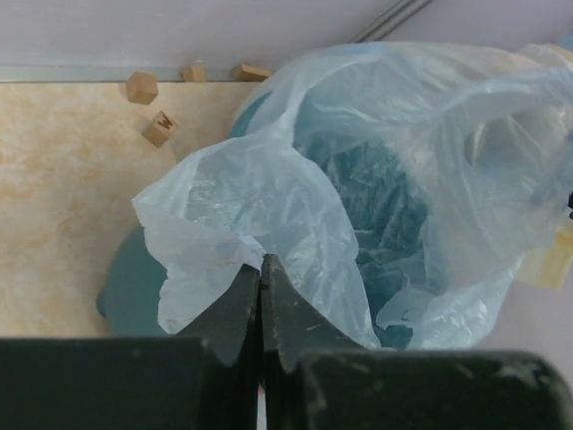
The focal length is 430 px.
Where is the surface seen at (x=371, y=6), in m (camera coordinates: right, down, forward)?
(0.152, -0.375, 0.774)

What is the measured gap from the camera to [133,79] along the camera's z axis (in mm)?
551

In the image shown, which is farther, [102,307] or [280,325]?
[102,307]

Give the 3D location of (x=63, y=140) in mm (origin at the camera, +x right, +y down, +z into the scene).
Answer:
(-258, -85, 479)

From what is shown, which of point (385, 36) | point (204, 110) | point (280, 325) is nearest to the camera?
point (280, 325)

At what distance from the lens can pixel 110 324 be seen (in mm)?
425

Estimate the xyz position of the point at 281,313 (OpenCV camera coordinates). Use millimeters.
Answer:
(-1, 21, 93)

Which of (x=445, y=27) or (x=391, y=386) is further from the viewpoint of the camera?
(x=445, y=27)

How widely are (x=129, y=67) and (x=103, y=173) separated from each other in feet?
0.59

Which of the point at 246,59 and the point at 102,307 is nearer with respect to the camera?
the point at 102,307

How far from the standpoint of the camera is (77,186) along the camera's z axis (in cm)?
47.1

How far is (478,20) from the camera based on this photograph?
75.2 cm

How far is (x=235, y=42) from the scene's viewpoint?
0.68 meters

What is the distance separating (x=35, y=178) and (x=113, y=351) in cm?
48.5

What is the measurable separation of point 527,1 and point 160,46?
1.926 ft

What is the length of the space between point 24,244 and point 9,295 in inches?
2.05

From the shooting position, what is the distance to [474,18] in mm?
757

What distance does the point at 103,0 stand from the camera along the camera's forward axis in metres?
0.46

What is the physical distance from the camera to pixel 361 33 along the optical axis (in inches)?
33.99

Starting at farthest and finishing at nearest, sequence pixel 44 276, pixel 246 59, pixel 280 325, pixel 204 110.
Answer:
pixel 246 59 → pixel 204 110 → pixel 44 276 → pixel 280 325

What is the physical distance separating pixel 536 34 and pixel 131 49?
2.074 ft

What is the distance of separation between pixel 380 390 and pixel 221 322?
0.06 m

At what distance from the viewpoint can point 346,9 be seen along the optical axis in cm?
74.2
